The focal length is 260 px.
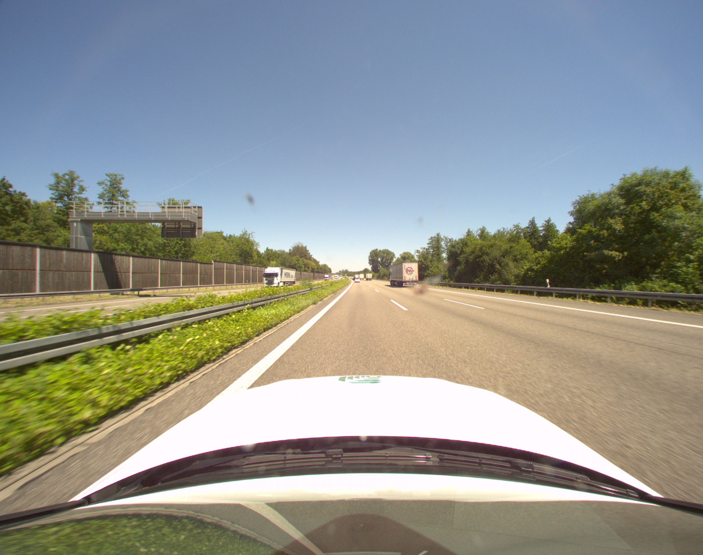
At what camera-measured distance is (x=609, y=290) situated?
45.9ft

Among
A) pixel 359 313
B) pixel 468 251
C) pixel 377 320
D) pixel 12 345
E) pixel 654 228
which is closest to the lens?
pixel 12 345

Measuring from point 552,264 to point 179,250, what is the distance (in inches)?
1799

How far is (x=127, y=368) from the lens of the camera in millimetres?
3478

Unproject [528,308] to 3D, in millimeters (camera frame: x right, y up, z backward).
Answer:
(8167, -1515, -12494)

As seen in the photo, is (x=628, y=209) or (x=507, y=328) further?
(x=628, y=209)

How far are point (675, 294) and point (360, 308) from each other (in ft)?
44.4

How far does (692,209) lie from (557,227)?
4823 cm

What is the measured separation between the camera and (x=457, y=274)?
4246 centimetres

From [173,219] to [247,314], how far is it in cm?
2030

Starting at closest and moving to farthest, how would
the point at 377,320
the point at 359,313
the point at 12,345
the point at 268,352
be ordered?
the point at 12,345, the point at 268,352, the point at 377,320, the point at 359,313

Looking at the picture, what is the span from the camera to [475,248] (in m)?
35.7

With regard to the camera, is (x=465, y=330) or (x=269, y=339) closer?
(x=269, y=339)

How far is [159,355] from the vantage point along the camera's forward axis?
4.55m

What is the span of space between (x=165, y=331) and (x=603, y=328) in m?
11.3

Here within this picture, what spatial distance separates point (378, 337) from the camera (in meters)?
6.84

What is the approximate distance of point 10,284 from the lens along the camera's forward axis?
18.5 m

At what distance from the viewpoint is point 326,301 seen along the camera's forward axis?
18928mm

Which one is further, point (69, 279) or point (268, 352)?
point (69, 279)

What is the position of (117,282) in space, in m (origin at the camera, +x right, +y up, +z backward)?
(-24.23, -0.69, -26.70)

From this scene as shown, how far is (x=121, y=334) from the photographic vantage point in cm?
459

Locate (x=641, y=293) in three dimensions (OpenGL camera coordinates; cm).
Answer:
(1342, -81, -1241)

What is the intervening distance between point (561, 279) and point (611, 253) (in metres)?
5.39
